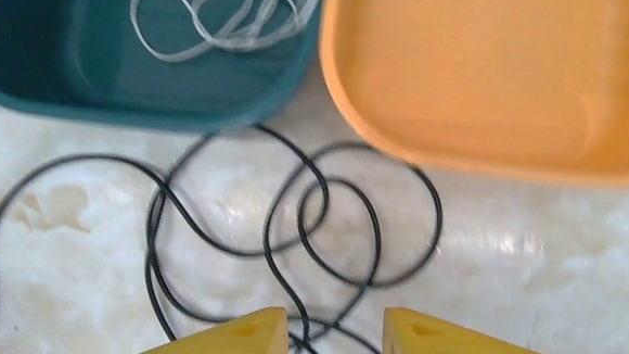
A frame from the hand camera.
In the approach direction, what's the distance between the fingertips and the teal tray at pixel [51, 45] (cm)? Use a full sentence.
Along the tool axis, the teal tray at pixel [51, 45] sits beyond the tool tip by 16.8cm.

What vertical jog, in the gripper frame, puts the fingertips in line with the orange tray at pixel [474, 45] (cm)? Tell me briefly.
You'd move 3.2cm up.

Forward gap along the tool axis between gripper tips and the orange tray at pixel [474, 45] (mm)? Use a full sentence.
Counting only the direction the gripper points, the orange tray at pixel [474, 45] is ahead of the jaw tips by 168mm.

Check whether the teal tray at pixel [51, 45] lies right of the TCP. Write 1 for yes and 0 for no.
0

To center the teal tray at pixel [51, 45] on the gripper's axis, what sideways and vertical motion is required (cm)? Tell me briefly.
Move 15.3cm left and 3.2cm up.

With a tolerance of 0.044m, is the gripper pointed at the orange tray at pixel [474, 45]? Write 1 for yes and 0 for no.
0

